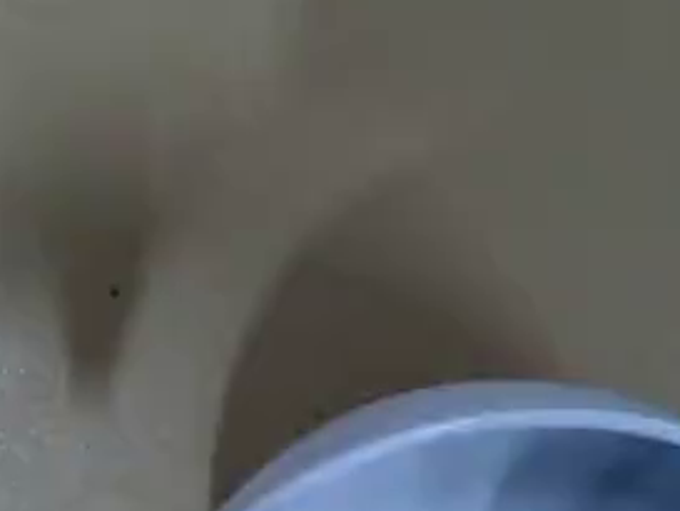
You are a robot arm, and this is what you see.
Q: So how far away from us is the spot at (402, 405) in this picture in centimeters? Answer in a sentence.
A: The distance from the camera to the spot at (402, 405) is 16.1 centimeters.
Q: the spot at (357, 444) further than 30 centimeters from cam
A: no
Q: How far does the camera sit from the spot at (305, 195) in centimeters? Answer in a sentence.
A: From where the picture was taken, the spot at (305, 195) is about 19.8 centimeters away.
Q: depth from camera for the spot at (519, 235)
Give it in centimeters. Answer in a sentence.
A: In camera coordinates, the spot at (519, 235) has a depth of 20.4 centimeters.
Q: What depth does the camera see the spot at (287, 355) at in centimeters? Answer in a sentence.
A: Seen from the camera, the spot at (287, 355) lies at a depth of 20.5 centimeters.
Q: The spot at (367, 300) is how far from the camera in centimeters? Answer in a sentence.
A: The distance between the lens and the spot at (367, 300) is 20.4 centimeters.
